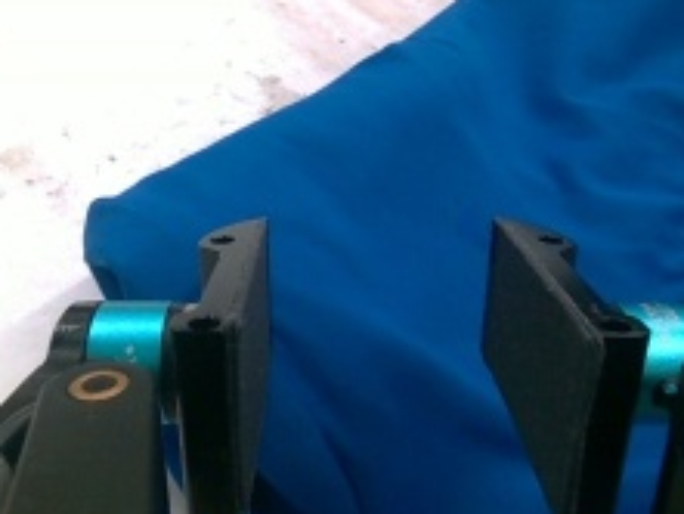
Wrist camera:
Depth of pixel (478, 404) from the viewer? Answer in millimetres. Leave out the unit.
129
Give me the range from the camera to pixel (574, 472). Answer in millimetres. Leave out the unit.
80
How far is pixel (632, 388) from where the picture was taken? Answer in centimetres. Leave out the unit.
7.7
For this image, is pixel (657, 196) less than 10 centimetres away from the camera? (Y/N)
N
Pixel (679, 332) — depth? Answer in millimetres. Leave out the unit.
82
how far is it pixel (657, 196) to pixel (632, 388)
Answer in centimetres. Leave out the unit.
12.9
